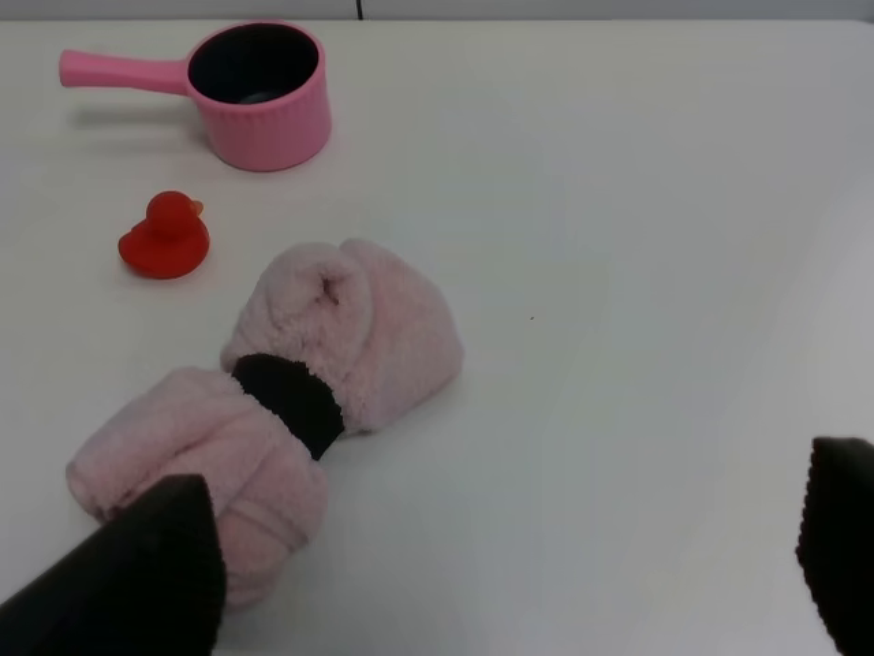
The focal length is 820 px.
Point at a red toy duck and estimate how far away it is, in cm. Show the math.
Location: (164, 235)
Opposite edges: (141, 275), (199, 202)
Span in pixels = √((199 − 141)² + (275 − 202)²) = 93 px
Actual span ≈ 5.4 cm
Depth = focal length × actual span / span in pixels = 820 × 5.4 / 93 = 47.6 cm
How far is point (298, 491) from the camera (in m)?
0.320
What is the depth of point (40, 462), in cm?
41.1
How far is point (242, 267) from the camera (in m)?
0.490
